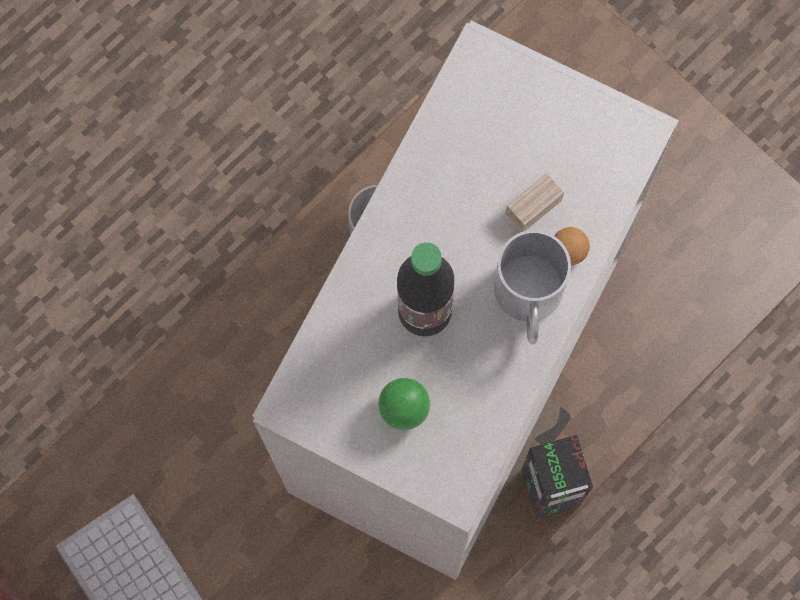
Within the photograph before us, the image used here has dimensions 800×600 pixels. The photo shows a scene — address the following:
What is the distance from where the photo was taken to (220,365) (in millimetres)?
2648

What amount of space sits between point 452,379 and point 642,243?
2.398 feet

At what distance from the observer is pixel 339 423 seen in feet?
6.654

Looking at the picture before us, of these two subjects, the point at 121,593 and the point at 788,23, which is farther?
the point at 788,23

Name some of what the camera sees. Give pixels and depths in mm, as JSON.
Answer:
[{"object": "mug", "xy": [531, 277], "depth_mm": 2061}]

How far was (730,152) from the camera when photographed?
2.718 meters

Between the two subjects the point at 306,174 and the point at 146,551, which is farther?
the point at 306,174

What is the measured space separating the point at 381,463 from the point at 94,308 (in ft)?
4.961

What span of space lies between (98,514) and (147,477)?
8.5 cm

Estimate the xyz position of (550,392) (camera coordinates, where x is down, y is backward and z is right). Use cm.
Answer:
(13.1, -262.6, 21.4)

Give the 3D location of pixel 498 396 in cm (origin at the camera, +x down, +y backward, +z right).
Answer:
(10.6, -203.4, 10.8)

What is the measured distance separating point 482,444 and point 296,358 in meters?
0.226

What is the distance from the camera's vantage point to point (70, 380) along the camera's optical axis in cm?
338.7

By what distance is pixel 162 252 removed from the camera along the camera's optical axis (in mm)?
3443

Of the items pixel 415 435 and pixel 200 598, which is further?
pixel 200 598

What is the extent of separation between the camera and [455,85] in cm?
211.9

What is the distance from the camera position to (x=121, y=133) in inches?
137.73

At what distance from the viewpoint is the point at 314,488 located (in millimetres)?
2371
